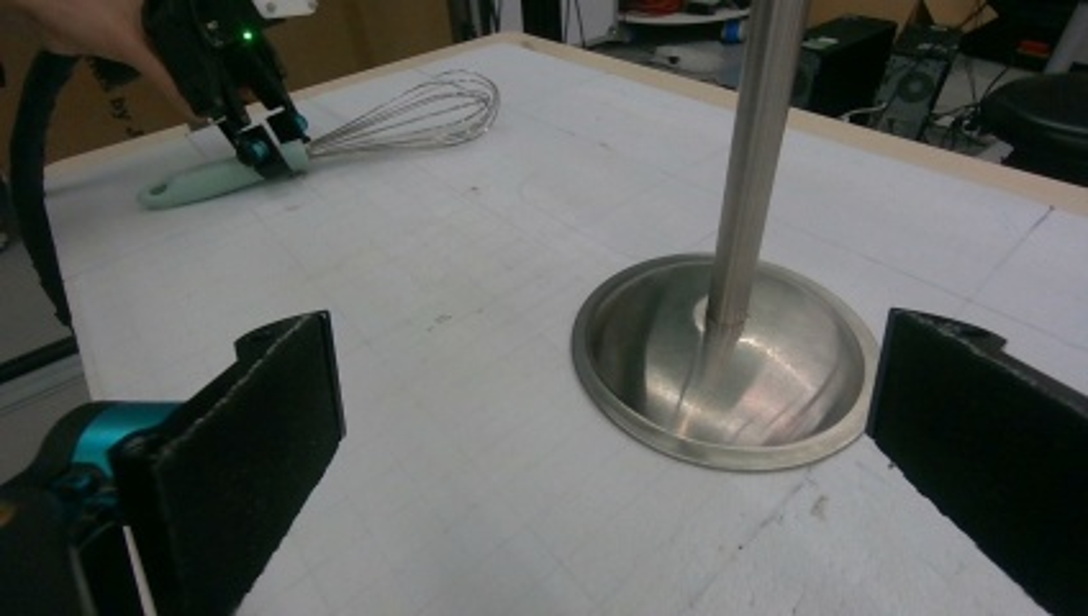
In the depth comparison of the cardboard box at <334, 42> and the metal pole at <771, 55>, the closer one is the metal pole.
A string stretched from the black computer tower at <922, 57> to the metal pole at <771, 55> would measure 1684 millimetres.
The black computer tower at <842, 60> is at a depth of 1530 millimetres.
